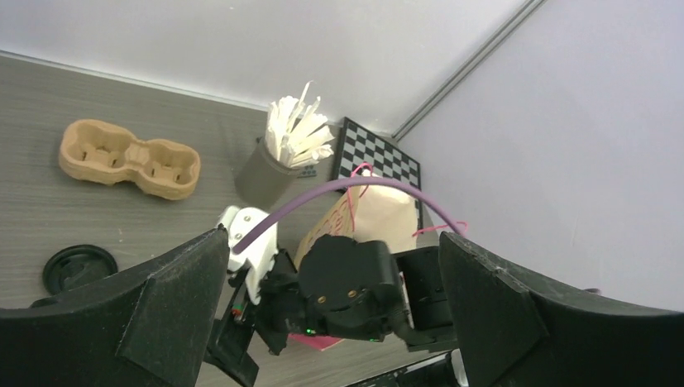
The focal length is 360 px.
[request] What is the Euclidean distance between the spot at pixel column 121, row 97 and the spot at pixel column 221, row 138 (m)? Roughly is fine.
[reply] 0.22 meters.
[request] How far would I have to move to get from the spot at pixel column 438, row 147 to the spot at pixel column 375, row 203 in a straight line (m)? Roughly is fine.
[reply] 0.60 meters.
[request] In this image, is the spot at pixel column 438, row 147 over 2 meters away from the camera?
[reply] No.
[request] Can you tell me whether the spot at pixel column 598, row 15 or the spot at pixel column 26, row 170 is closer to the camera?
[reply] The spot at pixel column 26, row 170.
